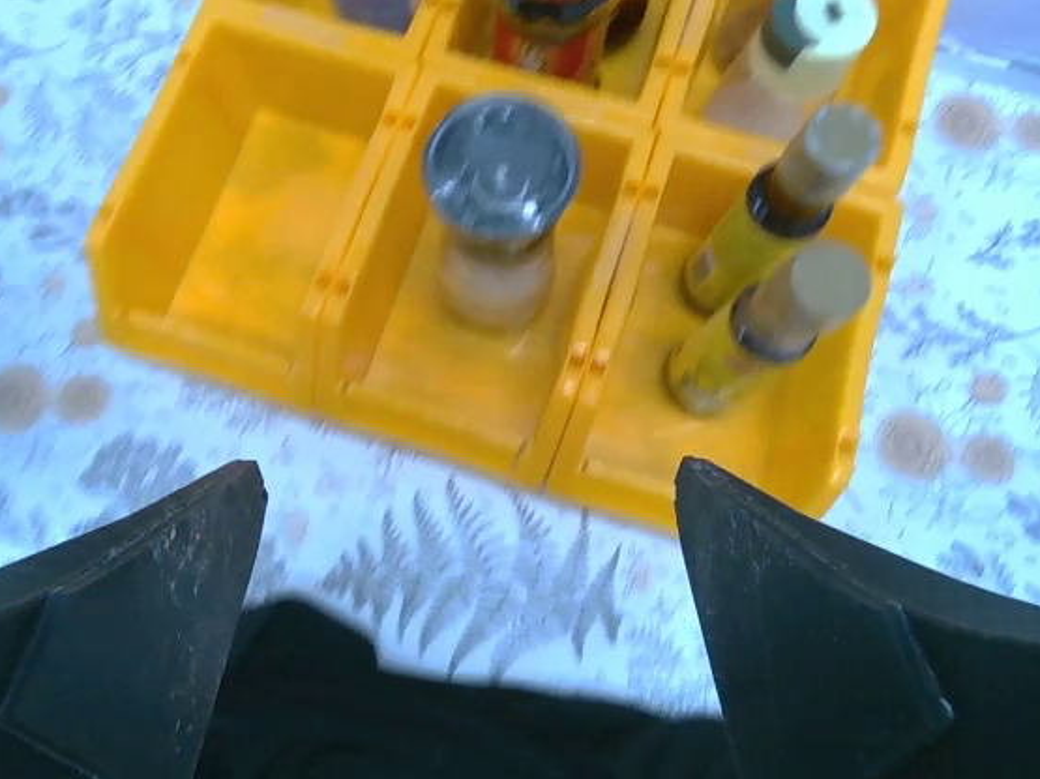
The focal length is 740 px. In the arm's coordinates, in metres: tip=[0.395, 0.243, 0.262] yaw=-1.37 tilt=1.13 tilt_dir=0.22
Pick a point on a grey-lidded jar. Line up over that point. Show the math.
Grey-lidded jar: at (501, 197)
Spot straight below the gripper: (493, 539)
Offset right in the image ≈ 0.007 m
Offset up in the image ≈ 0.122 m
Image right, in the arm's axes = (cos(yaw), sin(yaw)) = (cos(-1.37), sin(-1.37)) = (0.199, -0.980)
Image up, in the arm's axes = (-sin(yaw), cos(yaw)) = (0.980, 0.199)
Move = offset right × image right + offset up × image up = 0.007 × (0.199, -0.980) + 0.122 × (0.980, 0.199) = (0.121, 0.017) m
Target = tip + move = (0.395, 0.243) + (0.121, 0.017) = (0.516, 0.260) m
Distance to move = √(0.121² + 0.017²) = 0.122 m
Lined up already (within 0.02 m)? 0.122 ≥ 0.02, so no
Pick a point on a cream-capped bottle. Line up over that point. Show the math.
Cream-capped bottle: at (793, 47)
Spot straight below the gripper: (493, 539)
Offset right in the image ≈ 0.138 m
Offset up in the image ≈ 0.209 m
Image right, in the arm's axes = (cos(yaw), sin(yaw)) = (cos(-1.37), sin(-1.37)) = (0.199, -0.980)
Image up, in the arm's axes = (-sin(yaw), cos(yaw)) = (0.980, 0.199)
Move = offset right × image right + offset up × image up = 0.138 × (0.199, -0.980) + 0.209 × (0.980, 0.199) = (0.232, -0.094) m
Target = tip + move = (0.395, 0.243) + (0.232, -0.094) = (0.627, 0.149) m
Distance to move = √(0.232² + (-0.094)²) = 0.250 m
Lined up already (within 0.02 m)? 0.250 ≥ 0.02, so no
